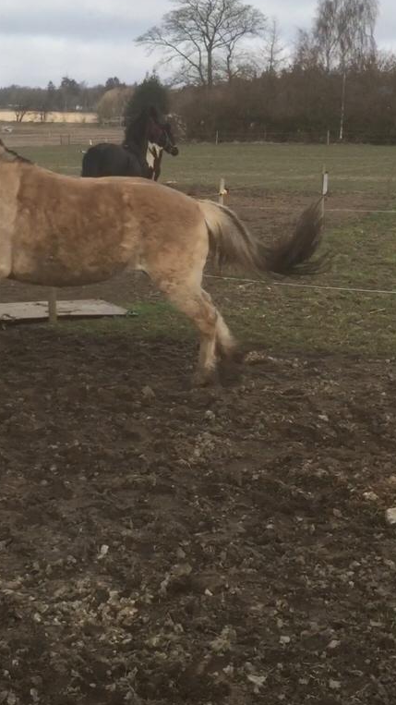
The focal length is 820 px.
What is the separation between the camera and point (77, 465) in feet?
13.5

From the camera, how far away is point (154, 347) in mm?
6432

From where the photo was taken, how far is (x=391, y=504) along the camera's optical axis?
3795mm

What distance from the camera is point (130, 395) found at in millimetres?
5134

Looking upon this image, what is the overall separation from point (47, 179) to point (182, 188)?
1409cm

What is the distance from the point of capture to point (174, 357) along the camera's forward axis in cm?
619

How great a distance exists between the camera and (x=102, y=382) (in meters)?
5.42

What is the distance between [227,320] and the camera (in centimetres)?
757

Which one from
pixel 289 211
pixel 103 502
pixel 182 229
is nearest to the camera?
pixel 103 502

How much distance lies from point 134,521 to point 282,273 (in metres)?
2.94

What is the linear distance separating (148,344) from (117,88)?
64.6 meters

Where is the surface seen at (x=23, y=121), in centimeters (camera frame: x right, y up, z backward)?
(-1359, 1797, -6237)

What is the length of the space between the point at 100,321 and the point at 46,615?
4.60m

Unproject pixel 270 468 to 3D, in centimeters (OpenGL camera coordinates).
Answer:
(36, -57, -413)

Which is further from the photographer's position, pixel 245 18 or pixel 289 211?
pixel 245 18

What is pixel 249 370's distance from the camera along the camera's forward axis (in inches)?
230

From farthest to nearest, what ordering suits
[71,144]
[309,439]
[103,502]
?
[71,144]
[309,439]
[103,502]

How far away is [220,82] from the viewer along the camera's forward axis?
61.2 meters

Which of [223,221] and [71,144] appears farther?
[71,144]

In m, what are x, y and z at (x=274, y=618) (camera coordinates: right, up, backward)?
(0.27, -0.92, -2.94)

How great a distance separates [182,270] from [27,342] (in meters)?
1.61

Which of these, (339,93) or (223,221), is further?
(339,93)

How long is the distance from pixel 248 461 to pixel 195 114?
5201 cm
